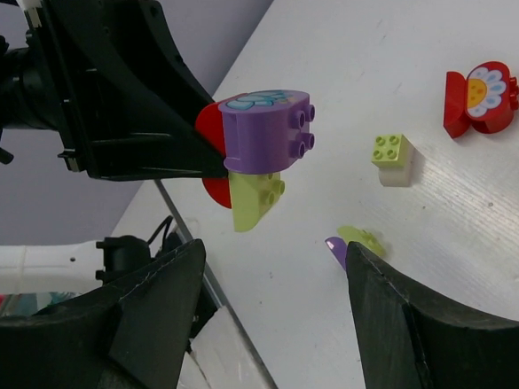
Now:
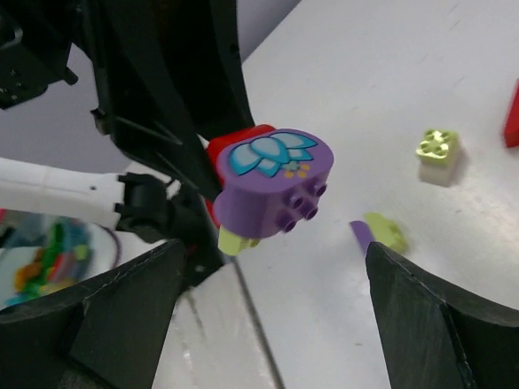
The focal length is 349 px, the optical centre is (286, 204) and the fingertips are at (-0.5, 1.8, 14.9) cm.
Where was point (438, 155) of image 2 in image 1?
[391, 158]
